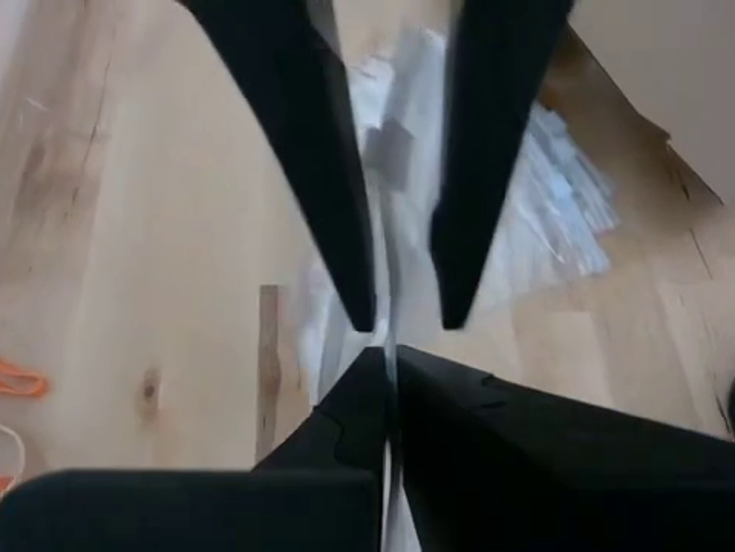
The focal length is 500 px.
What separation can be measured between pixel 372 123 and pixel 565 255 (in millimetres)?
137

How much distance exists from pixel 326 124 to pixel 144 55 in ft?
0.961

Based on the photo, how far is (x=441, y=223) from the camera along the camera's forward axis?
84 mm

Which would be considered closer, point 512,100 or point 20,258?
point 512,100

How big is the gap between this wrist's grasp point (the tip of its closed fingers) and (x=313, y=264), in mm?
160

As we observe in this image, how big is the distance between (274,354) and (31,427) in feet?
0.373

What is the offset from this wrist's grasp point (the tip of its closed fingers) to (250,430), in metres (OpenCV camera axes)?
(-0.058, 0.052, 0.116)

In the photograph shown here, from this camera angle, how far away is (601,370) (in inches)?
10.26

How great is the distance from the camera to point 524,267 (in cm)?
27.9

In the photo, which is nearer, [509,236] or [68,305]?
[68,305]

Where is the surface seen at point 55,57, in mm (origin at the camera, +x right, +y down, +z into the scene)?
(-196, -137, 298)

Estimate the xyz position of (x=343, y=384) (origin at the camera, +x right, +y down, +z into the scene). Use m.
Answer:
(-0.004, 0.018, 0.083)

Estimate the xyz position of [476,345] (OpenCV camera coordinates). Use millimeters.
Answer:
(55, 36, 257)

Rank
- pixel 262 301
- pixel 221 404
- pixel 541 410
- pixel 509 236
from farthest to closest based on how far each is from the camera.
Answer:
pixel 509 236
pixel 262 301
pixel 221 404
pixel 541 410

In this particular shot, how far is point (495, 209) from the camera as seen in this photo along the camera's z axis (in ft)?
0.269

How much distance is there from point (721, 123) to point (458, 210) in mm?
288

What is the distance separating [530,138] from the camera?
31.3 cm

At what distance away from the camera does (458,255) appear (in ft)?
0.280

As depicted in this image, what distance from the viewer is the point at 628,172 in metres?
0.317

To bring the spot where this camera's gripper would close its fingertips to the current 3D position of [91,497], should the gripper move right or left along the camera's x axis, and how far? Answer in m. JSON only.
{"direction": "left", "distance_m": 0.023}

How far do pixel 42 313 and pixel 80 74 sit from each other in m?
0.157

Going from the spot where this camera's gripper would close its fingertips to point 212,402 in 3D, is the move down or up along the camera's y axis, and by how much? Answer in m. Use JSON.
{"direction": "down", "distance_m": 0.040}

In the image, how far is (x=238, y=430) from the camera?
22.5cm

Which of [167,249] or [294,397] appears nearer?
[294,397]

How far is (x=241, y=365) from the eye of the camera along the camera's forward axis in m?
0.237

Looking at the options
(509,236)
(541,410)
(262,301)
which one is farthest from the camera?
(509,236)

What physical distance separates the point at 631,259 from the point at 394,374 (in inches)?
9.80
